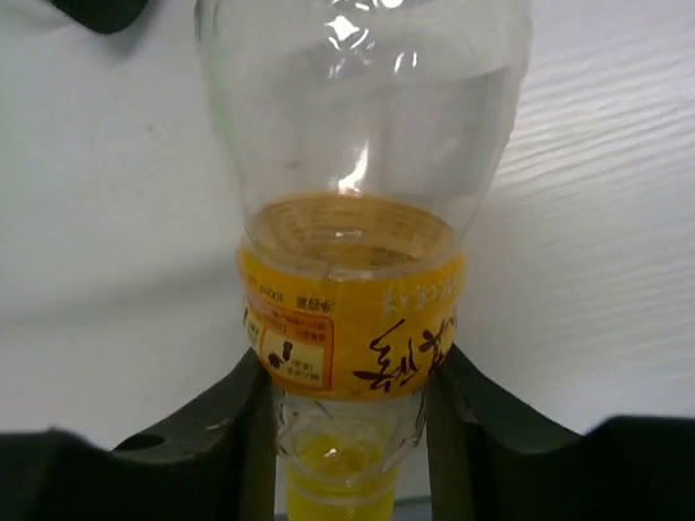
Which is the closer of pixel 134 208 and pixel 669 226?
pixel 669 226

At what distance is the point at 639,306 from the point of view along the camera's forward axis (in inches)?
5.71

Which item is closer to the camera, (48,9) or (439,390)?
(439,390)

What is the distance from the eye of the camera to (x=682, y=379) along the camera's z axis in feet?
0.471

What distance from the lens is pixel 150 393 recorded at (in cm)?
19.0

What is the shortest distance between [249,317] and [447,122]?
0.281 feet

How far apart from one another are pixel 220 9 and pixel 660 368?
0.178 metres

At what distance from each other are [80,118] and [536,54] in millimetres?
159

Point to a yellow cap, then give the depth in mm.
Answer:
(339, 507), 124 mm

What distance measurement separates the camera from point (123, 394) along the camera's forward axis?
0.193 metres

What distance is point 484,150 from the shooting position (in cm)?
15.2

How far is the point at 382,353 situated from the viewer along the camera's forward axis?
0.328ft

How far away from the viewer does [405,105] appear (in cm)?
15.4

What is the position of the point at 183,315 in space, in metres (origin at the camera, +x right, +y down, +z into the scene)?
(-0.059, 0.020, 0.184)

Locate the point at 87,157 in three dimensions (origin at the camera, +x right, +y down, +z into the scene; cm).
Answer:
(-9.6, -3.8, 18.8)

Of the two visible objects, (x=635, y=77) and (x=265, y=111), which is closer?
(x=635, y=77)

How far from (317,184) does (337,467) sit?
84 millimetres

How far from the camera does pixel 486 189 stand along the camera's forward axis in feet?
0.503
